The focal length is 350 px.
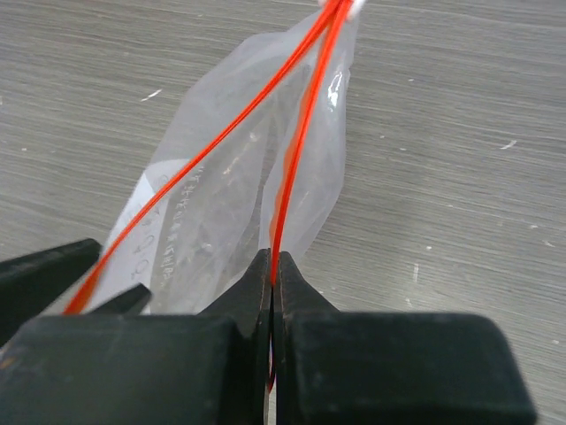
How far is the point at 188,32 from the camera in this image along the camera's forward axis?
0.355 m

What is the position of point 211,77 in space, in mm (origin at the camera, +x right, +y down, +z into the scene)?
(-66, -139, 345)

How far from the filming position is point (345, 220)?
319mm

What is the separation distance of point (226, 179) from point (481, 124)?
9.27 inches

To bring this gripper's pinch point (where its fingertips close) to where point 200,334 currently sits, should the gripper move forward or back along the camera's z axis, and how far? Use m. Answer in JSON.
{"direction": "back", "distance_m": 0.115}

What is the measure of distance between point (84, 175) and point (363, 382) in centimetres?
40.2

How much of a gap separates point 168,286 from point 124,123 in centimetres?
17.8

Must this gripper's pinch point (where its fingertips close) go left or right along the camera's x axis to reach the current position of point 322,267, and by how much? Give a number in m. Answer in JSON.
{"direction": "right", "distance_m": 0.043}

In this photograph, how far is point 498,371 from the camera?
0.103 ft

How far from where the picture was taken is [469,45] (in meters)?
0.309

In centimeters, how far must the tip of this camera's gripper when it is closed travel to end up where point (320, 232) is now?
17.8

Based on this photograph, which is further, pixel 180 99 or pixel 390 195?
pixel 180 99

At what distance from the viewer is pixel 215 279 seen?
0.326 metres

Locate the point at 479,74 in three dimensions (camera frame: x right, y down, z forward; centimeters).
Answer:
(17.9, -12.6, 30.6)

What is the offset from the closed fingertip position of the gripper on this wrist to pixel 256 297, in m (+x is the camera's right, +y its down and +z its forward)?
(-0.004, 0.004, -0.057)

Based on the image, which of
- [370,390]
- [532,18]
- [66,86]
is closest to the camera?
[370,390]

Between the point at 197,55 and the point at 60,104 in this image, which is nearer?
the point at 197,55

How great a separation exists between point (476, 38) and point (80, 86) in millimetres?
398

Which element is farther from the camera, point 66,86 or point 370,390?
point 66,86

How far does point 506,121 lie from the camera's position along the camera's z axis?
0.985ft

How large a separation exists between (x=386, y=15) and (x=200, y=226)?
0.263 m

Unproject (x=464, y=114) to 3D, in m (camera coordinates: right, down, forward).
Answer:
(0.166, -0.090, 0.306)

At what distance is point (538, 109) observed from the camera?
29.6 cm

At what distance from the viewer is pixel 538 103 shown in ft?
0.973

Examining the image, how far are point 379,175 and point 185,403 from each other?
30.8cm

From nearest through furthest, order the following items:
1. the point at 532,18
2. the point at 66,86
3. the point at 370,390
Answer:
the point at 370,390 → the point at 532,18 → the point at 66,86

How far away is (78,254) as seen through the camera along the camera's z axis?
0.146 meters
